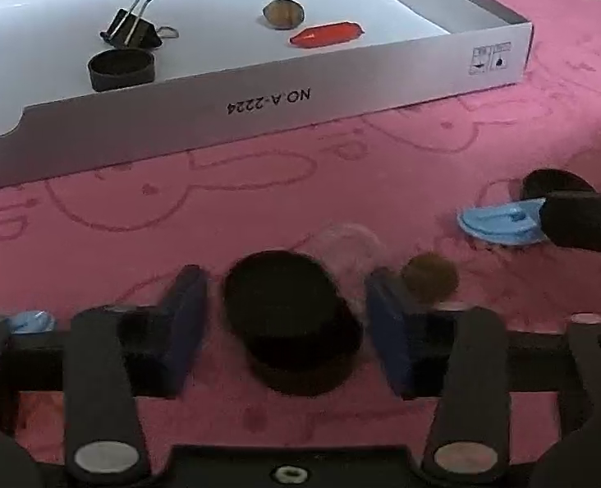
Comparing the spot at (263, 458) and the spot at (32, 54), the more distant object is the spot at (32, 54).
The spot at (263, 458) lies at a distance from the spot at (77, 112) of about 0.184 meters.
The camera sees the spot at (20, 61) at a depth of 0.301 meters.
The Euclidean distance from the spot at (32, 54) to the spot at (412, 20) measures 0.233 meters.
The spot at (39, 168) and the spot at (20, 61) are 0.116 meters apart.
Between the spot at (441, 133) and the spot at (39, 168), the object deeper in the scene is the spot at (441, 133).
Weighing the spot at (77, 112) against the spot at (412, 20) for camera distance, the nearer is the spot at (77, 112).
